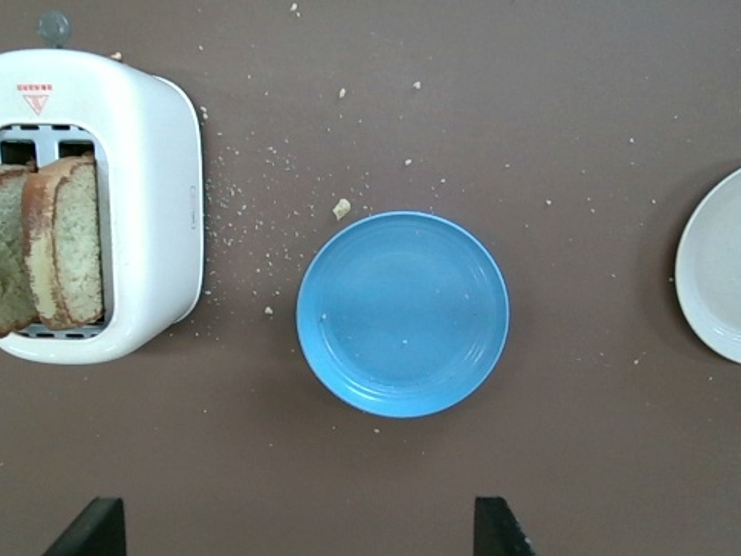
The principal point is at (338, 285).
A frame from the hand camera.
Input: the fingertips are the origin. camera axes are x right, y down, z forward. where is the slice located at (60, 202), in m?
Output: (-0.155, -0.111, 0.187)
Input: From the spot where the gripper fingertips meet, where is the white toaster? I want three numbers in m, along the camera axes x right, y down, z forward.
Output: (-0.191, -0.182, 0.230)
